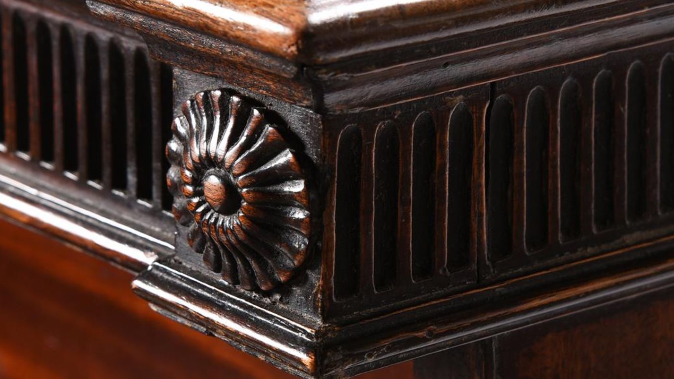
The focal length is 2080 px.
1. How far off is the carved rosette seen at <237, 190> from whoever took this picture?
54.1 cm
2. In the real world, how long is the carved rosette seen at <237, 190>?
5.4 cm
